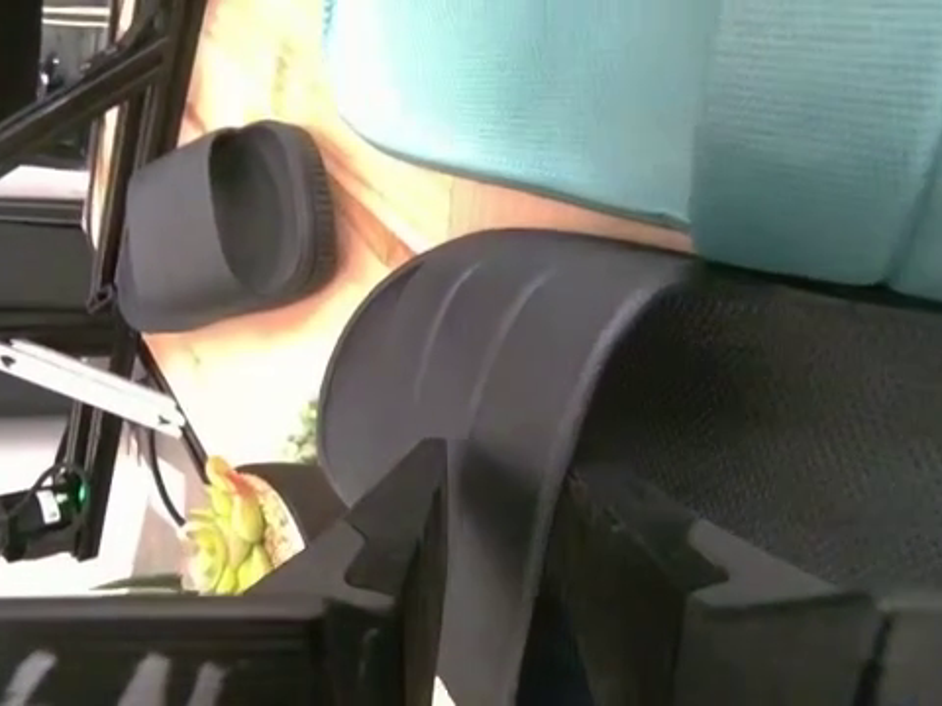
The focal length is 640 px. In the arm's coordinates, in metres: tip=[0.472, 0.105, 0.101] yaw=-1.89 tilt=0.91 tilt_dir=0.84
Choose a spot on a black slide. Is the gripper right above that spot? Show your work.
Black slide: pixel (228, 248)
Spot straight below the gripper: (505, 463)
Error right in the image ≈ -0.236 m
Error up in the image ≈ 0.064 m
Image right, in the arm's axes = (cos(yaw), sin(yaw)) = (cos(-1.89), sin(-1.89)) = (-0.314, -0.949)
Image up, in the arm's axes = (-sin(yaw), cos(yaw)) = (0.949, -0.314)
Move = error right × image right + error up × image up = -0.236 × (-0.314, -0.949) + 0.064 × (0.949, -0.314) = (0.135, 0.204) m
New position = tip + move = (0.472, 0.105) + (0.135, 0.204) = (0.607, 0.309) m
Length of the move = √(0.135² + 0.204²) = 0.245 m
Lined up (within 0.02 m)? 0.245 ≥ 0.02, so no
